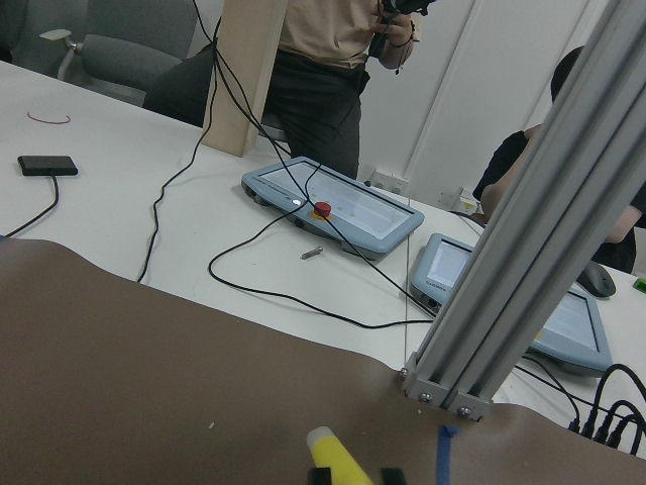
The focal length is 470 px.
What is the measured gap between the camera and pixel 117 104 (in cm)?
104.2

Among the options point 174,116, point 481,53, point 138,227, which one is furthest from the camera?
point 481,53

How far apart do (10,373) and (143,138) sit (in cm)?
70.7

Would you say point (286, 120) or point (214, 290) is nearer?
point (214, 290)

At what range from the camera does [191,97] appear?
43.44 inches

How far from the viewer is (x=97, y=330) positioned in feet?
1.139

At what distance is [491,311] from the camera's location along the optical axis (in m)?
0.325

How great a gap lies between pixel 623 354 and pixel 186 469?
73.7 centimetres

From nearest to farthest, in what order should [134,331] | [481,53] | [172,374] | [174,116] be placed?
[172,374], [134,331], [174,116], [481,53]

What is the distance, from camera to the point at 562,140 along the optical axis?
27.6 cm

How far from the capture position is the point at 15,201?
0.632 metres

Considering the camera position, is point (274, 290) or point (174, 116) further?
point (174, 116)

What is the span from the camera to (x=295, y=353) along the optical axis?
386 millimetres

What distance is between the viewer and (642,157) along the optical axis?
0.270 m

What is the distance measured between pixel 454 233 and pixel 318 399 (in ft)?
2.250

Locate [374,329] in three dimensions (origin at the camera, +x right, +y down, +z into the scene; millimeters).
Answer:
(69, 113, 622)

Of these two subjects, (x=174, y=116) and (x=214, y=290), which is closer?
(x=214, y=290)

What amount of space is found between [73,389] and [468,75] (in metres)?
2.101

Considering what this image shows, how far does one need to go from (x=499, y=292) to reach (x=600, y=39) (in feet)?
0.527

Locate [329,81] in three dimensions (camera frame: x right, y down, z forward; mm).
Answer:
(18, -441, 1266)

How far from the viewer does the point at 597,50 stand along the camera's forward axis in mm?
257

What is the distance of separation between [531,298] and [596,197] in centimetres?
7.8

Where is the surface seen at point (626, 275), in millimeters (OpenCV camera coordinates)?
(679, 69, 1046)
